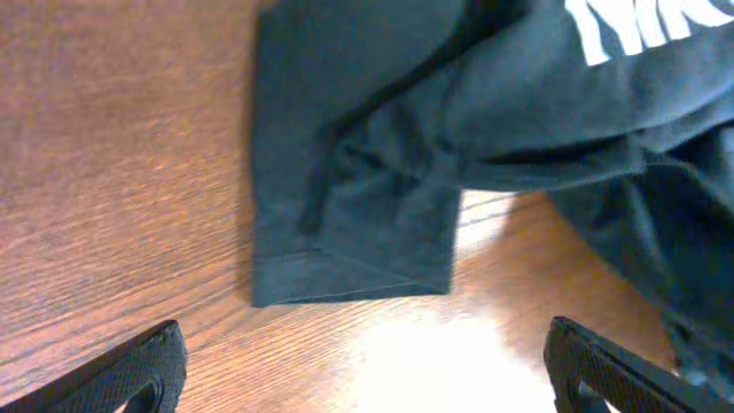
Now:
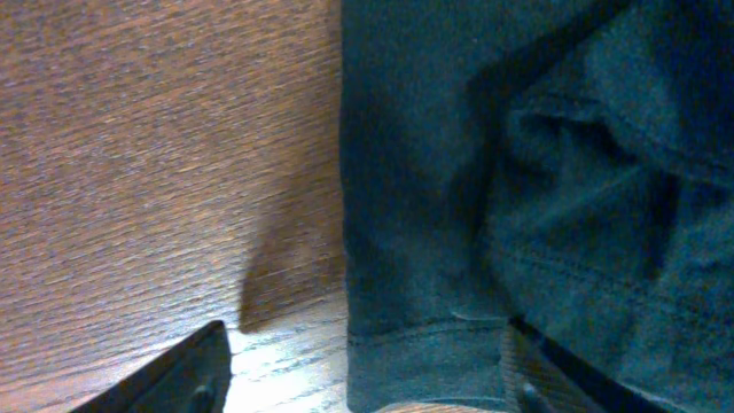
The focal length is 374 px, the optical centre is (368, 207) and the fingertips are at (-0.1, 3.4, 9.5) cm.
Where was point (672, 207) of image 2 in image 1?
[400, 188]
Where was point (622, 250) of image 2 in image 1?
[382, 208]
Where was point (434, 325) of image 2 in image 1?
[302, 253]
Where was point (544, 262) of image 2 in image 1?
[351, 215]
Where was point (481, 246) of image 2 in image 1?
[325, 209]
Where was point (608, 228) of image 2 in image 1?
[376, 198]
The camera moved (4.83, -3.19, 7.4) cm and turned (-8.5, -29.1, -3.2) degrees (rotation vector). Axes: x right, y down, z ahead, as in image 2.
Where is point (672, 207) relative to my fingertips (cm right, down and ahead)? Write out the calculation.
Same point in image 1: (400, 188)
Lens distortion: small
Without the rotation = (400, 188) rotated by (8.5, 29.1, 3.2) degrees = (627, 129)
Disparity in y = 129 − 207 = -78 px
Pixels from centre = 129 − 207 = -78 px
Depth = (focal length × move down − pixels from centre × move ahead) ÷ disparity = (374 × (-3.19) − (-78) × 7.4) ÷ (-78) = (-1193.06 − (-577.2)) ÷ (-78) = -615.86 ÷ (-78) = 7.9 cm
Right of the camera = (x − centre x) × depth ÷ focal length = (672 − 368) × 7.9 ÷ 374 = 6.4 cm
Down from the camera = (y − centre y) × depth ÷ focal length = (207 − 207) × 7.9 ÷ 374 = 0.0 cm
Offset = (right, down, depth) − fingertips = (6.4, 0.0, 7.9) − (-0.1, 3.4, 9.5) = (6.5, -3.4, -1.6) cm
If I closed now, would that point be between the fingertips? no
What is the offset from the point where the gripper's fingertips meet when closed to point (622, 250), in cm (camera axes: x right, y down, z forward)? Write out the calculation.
Same point in image 1: (382, 208)
Lens distortion: small
Without the rotation = (382, 208) rotated by (8.5, 29.1, 3.2) degrees = (598, 153)
Disparity in y = 153 − 250 = -97 px
Pixels from centre = 153 − 207 = -54 px
Depth = (focal length × move down − pixels from centre × move ahead) ÷ disparity = (374 × (-3.19) − (-54) × 7.4) ÷ (-97) = (-1193.06 − (-399.6)) ÷ (-97) = -793.46 ÷ (-97) = 8.2 cm
Right of the camera = (x − centre x) × depth ÷ focal length = (622 − 368) × 8.2 ÷ 374 = 5.6 cm
Down from the camera = (y − centre y) × depth ÷ focal length = (250 − 207) × 8.2 ÷ 374 = 0.9 cm
Offset = (right, down, depth) − fingertips = (5.6, 0.9, 8.2) − (-0.1, 3.4, 9.5) = (5.7, -2.5, -1.3) cm
If I closed now, would that point be between the fingertips? no
